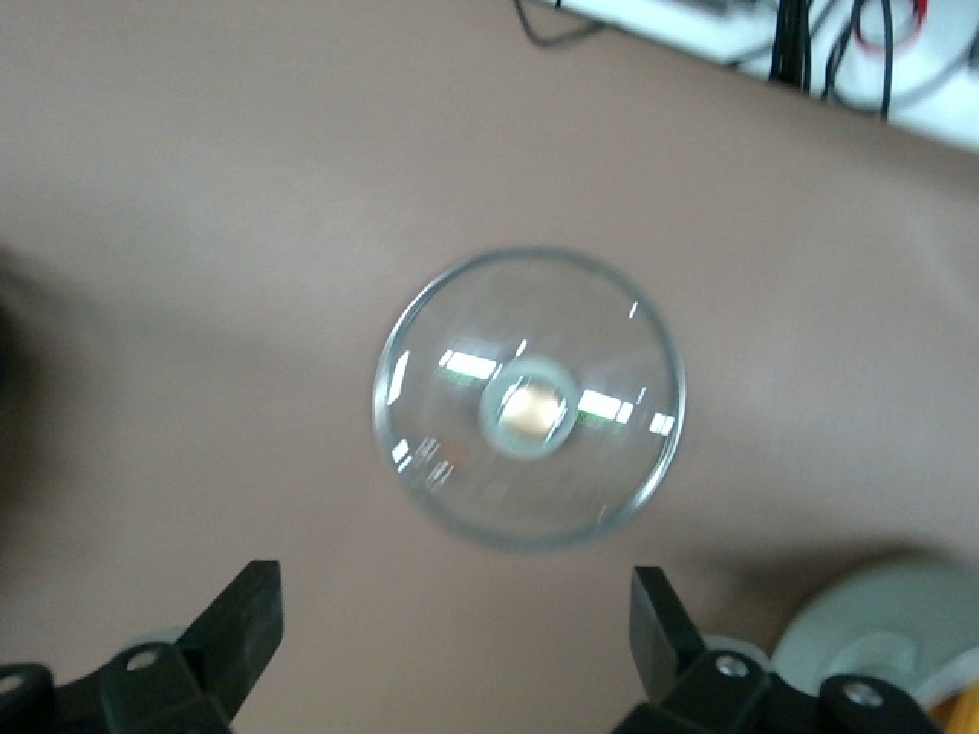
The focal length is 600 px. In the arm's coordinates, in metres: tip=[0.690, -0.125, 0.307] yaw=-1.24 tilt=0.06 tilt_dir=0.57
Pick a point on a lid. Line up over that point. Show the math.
Lid: at (444, 459)
Where the gripper would land: (488, 440)
Gap right in the image ~ -0.035 m
Gap up in the image ~ -0.015 m
Image right, in the arm's axes = (cos(yaw), sin(yaw)) = (cos(-1.24), sin(-1.24)) = (0.325, -0.946)
Image up, in the arm's axes = (-sin(yaw), cos(yaw)) = (0.946, 0.325)
Move = gap right * image right + gap up * image up = -0.035 * (0.325, -0.946) + (-0.015) * (0.946, 0.325) = (-0.026, 0.028) m
Goal = tip + move = (0.690, -0.125) + (-0.026, 0.028) = (0.664, -0.097) m
Length of the move = sqrt((-0.026)**2 + 0.028**2) = 0.038 m
Lined up already (within 0.02 m)? 0.038 >= 0.02, so no
